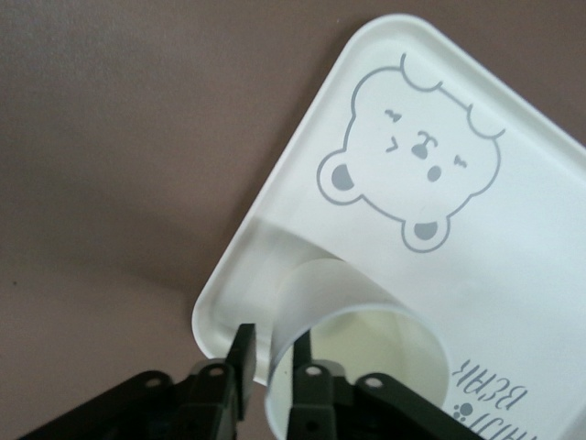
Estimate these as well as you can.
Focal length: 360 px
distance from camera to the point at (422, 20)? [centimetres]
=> 19.2 cm
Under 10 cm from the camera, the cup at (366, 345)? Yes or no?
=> No
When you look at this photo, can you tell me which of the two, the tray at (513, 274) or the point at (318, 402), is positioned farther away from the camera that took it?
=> The tray at (513, 274)
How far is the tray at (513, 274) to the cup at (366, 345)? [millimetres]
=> 112 mm
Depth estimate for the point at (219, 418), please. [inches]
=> 3.5 in
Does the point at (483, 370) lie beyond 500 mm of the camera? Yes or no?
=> No
